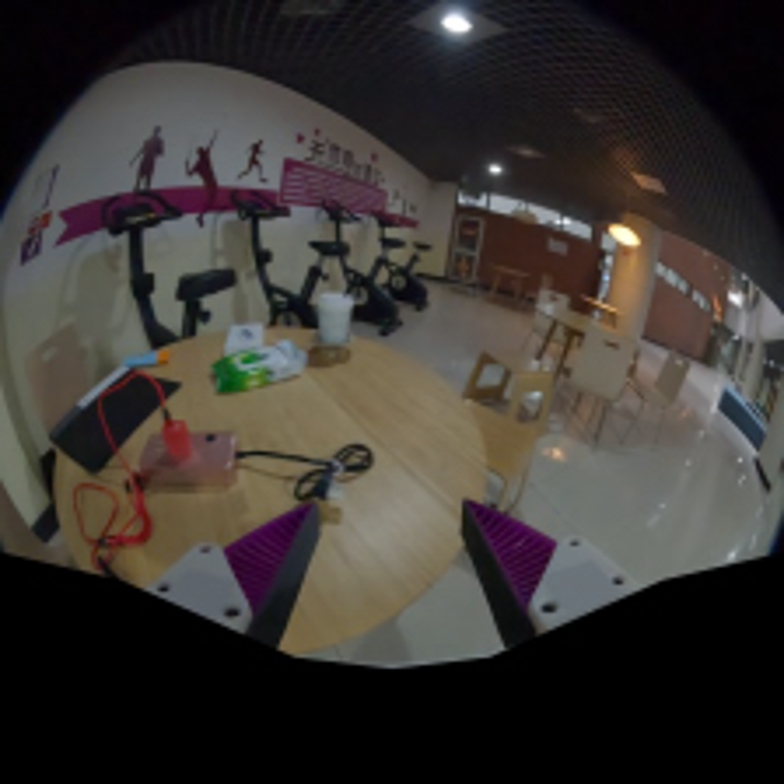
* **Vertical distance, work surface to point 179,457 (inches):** 1.3
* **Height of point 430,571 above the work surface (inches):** 0.0
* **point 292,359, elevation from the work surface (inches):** 1.5
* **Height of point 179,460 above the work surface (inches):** 1.3
